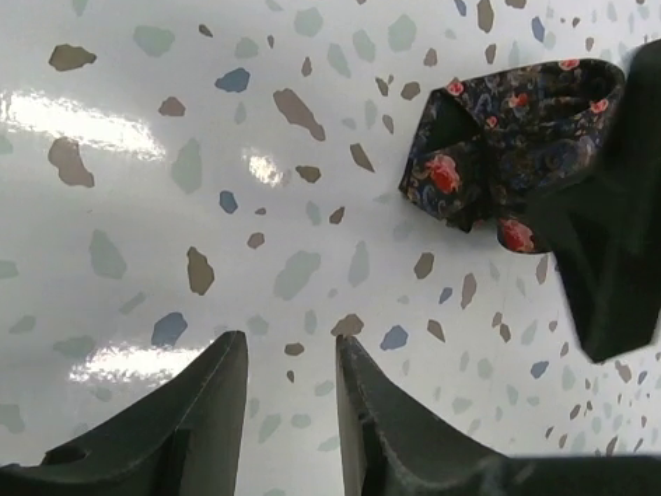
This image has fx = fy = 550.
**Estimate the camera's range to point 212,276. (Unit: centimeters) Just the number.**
22.2

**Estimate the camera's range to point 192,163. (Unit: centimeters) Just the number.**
21.4

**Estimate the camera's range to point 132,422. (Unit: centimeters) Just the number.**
8.5

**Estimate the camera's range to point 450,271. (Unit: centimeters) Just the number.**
30.5

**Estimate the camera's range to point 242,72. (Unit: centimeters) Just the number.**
22.4

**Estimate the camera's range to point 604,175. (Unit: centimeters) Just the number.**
14.8

